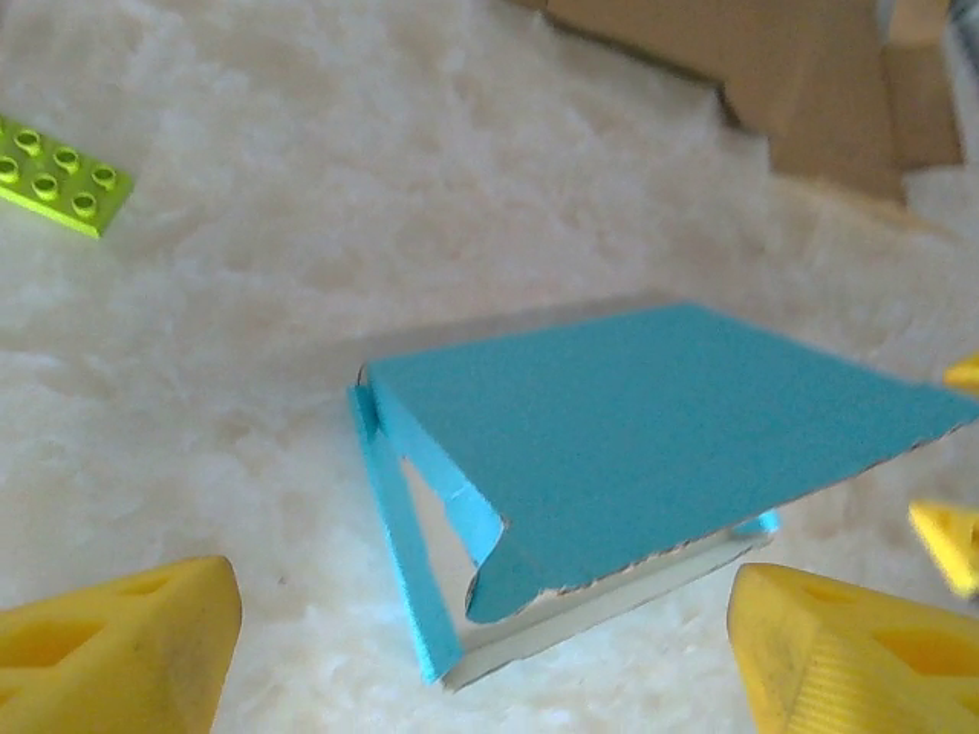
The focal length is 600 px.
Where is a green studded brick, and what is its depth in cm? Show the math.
Location: (54, 176)
Opposite edges: (38, 213), (69, 145)
Span in the image = sqrt((69 - 38)**2 + (213 - 145)**2) = 75 px
True span ~ 3.3 cm
Distance from the camera = focal length * true span / span in the image = 600 * 3.3 / 75 = 26.4 cm
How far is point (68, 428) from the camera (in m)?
0.242
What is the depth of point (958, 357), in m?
0.473
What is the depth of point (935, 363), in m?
0.461
